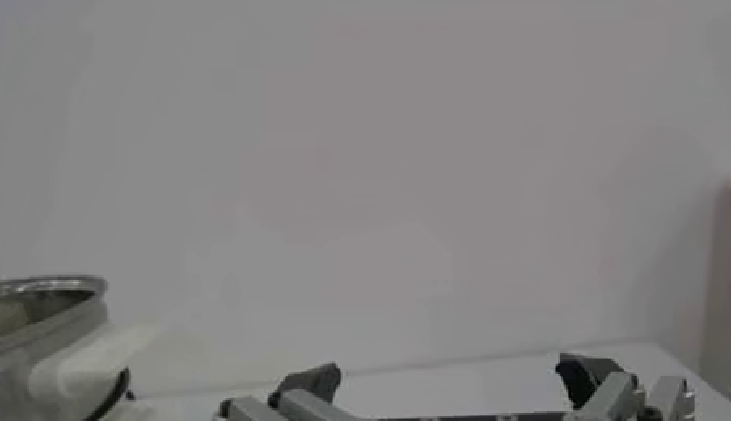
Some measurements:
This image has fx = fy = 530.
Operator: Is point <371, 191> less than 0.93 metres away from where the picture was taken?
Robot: Yes.
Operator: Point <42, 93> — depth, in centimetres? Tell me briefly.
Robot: Point <42, 93> appears at a camera distance of 69.1 centimetres.
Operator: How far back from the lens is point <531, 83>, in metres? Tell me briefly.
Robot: Looking through the camera, point <531, 83> is about 0.658 metres away.
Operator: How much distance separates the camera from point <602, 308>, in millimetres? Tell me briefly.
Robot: Point <602, 308> is at a depth of 697 millimetres.
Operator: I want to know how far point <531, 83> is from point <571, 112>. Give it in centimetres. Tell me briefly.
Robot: Between point <531, 83> and point <571, 112>, the distance is 6.4 centimetres.
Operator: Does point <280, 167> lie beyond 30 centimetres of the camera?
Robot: Yes.
